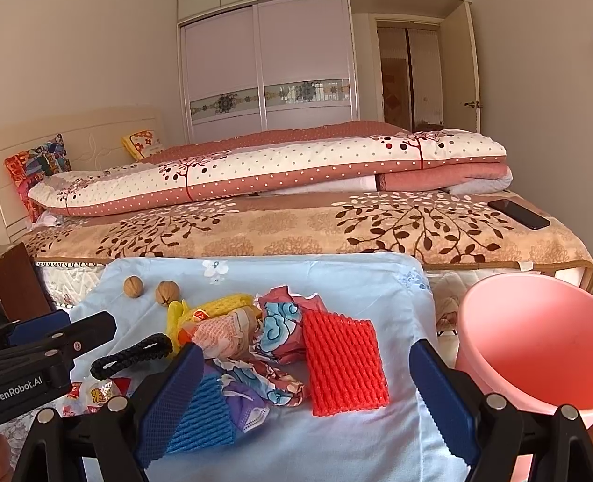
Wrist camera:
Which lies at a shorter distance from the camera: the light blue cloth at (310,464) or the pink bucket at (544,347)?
light blue cloth
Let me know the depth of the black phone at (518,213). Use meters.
0.481
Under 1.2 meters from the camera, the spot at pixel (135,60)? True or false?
False.
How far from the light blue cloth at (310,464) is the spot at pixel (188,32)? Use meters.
3.451
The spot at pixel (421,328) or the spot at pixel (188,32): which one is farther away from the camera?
spot at pixel (188,32)
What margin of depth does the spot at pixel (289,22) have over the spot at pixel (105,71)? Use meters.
0.673
